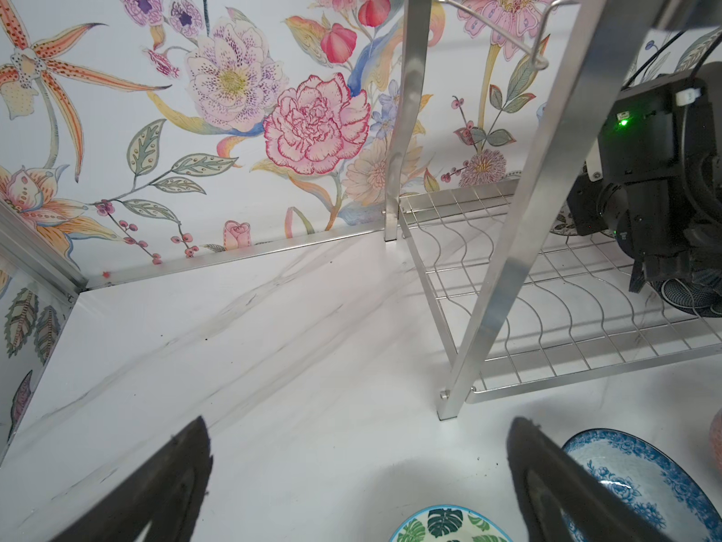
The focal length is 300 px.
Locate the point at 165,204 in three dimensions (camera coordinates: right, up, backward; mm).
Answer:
(-300, 95, -462)

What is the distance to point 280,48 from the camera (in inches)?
14.27

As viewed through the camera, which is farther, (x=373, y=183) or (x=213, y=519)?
(x=373, y=183)

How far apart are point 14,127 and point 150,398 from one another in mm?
339

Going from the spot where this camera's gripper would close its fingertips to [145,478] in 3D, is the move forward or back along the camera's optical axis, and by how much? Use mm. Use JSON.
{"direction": "back", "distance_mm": 25}

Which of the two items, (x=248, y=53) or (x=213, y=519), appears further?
(x=248, y=53)

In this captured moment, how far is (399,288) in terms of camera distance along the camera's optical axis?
0.447m

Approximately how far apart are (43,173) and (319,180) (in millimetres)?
362

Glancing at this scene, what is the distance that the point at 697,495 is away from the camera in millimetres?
246

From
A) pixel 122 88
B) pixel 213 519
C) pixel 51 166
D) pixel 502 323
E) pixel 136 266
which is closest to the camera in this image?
pixel 502 323

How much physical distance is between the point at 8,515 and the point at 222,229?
1.238ft

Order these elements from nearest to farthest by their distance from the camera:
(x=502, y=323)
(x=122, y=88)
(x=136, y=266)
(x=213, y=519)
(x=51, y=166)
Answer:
1. (x=502, y=323)
2. (x=213, y=519)
3. (x=122, y=88)
4. (x=51, y=166)
5. (x=136, y=266)

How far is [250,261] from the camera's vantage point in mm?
496

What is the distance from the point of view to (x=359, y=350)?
393 mm

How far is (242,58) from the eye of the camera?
0.361 m

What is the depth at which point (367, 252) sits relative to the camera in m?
0.496

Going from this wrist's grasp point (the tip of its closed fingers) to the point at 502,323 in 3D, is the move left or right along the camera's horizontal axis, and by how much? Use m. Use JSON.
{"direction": "right", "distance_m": 0.096}

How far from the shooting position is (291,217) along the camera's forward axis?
0.528 metres

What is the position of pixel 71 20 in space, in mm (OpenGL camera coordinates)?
(-296, 239, -303)

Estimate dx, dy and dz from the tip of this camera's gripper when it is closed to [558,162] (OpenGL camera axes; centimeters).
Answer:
(7.9, 8.9, -2.4)

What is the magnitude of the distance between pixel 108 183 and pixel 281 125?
25.4 centimetres

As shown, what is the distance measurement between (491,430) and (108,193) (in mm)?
574

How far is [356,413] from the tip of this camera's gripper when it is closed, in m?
0.272

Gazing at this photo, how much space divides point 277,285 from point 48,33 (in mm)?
353

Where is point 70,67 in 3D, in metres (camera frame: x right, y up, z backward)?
(-0.320, 0.209, -0.328)

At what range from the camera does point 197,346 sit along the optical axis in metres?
0.409

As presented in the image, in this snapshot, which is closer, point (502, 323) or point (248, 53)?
point (502, 323)
